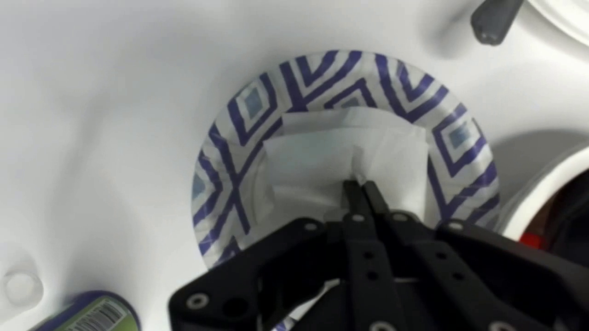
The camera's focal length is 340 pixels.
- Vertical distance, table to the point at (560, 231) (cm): 6.9
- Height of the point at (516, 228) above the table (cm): 6.3
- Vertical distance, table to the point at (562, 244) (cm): 7.0
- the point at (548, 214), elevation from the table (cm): 5.7
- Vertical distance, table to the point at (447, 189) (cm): 1.6
